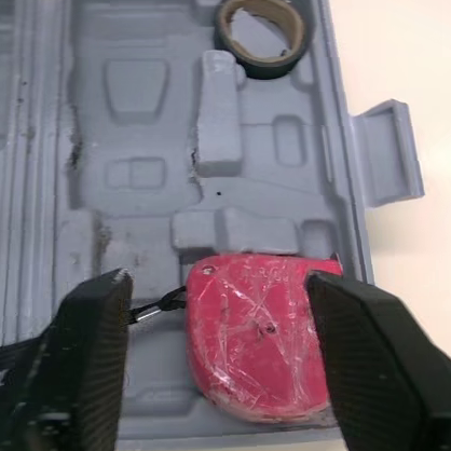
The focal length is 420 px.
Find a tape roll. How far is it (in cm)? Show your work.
Pixel: (285, 7)
Endpoints: (215, 33), (312, 33)
Size in the image = 312 − 215 = 97 px
Physical size ≈ 4.3 cm
Depth = focal length × physical size ÷ size in the image = 420 × 4.3 ÷ 97 = 18.6 cm
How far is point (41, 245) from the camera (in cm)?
15.2
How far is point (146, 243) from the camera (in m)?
0.170
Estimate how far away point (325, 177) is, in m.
0.174
